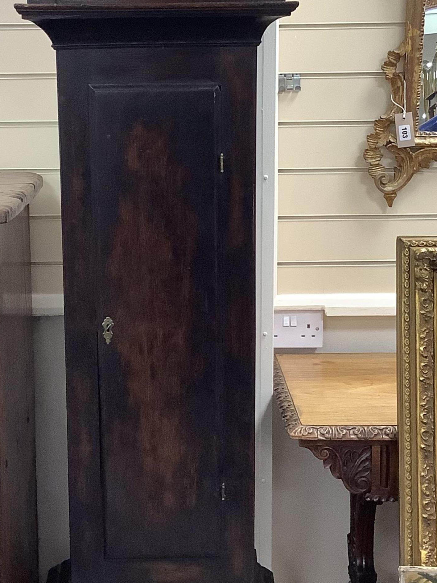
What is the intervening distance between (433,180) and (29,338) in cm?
111

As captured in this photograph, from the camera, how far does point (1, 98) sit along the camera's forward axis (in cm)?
213

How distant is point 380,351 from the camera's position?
235cm

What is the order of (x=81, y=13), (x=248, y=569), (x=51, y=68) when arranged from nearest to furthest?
(x=81, y=13) → (x=248, y=569) → (x=51, y=68)

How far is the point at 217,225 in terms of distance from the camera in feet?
5.40

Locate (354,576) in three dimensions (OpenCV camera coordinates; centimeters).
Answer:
(32, 67, 208)

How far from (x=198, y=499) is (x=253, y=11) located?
95cm

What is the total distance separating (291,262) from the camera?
7.53 ft

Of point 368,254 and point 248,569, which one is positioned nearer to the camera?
point 248,569

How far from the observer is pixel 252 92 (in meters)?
1.61

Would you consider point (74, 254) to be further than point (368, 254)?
No

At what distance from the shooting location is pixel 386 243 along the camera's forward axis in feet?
7.55

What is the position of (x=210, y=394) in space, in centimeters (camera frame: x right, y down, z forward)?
(-2, 20, 172)

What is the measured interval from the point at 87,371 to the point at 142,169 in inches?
16.3

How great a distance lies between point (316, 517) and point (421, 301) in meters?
1.03

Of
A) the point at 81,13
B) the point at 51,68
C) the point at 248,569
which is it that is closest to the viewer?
the point at 81,13

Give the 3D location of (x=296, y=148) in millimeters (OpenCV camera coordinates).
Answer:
(200, -372, 2243)

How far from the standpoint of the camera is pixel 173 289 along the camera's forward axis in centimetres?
167

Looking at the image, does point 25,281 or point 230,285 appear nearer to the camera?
point 230,285

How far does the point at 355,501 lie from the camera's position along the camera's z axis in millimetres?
2055

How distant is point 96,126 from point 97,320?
38 centimetres

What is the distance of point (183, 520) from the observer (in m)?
1.77

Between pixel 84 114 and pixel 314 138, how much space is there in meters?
0.81
